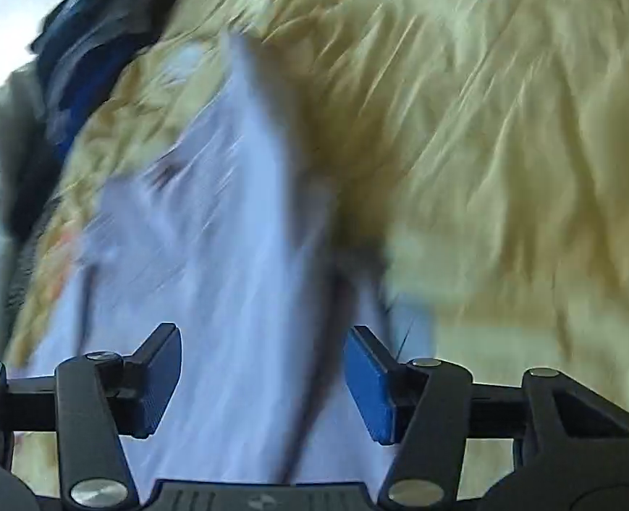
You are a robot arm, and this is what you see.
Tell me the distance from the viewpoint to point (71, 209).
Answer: Around 21.4 inches.
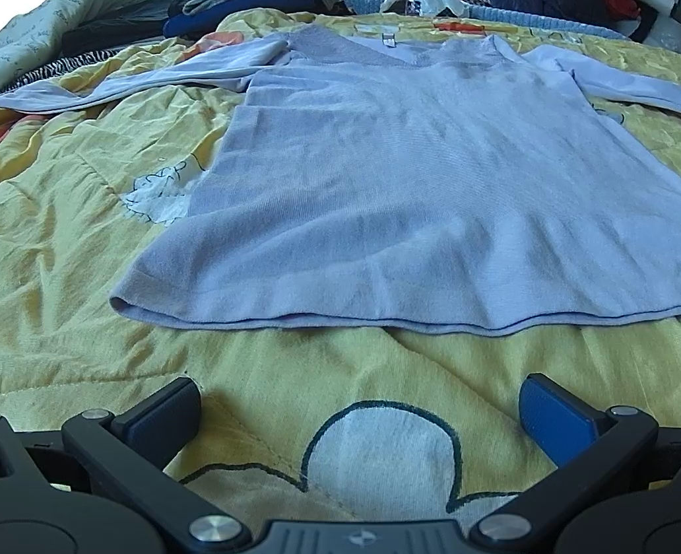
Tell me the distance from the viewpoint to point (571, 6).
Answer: Around 53.6 inches.
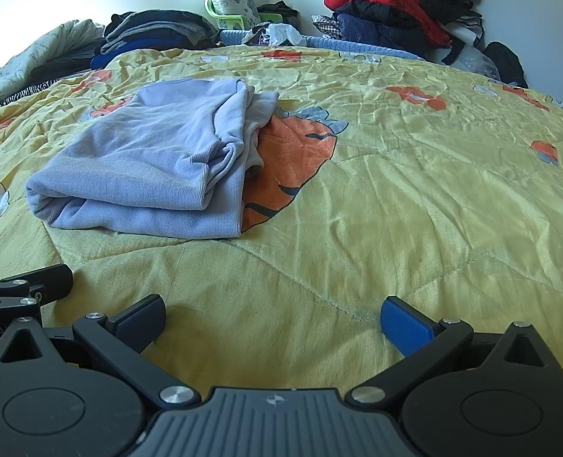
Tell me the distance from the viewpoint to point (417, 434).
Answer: Around 1.8 inches.
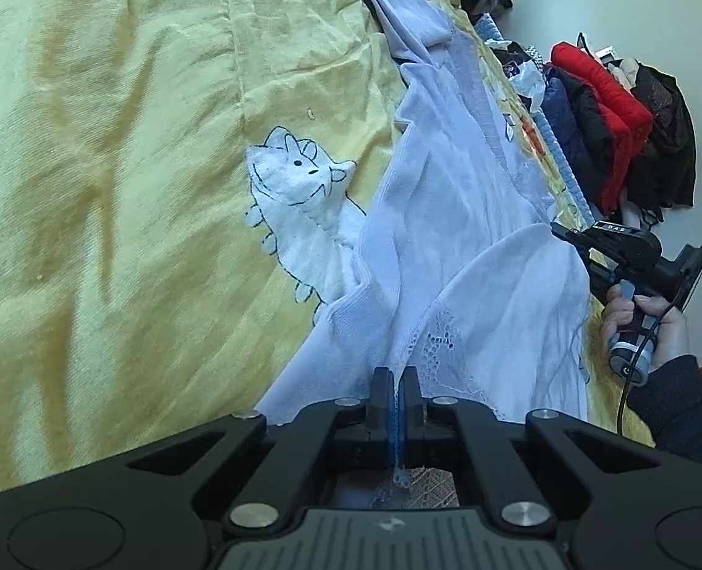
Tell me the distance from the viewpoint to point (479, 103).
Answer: Around 16.1 inches.
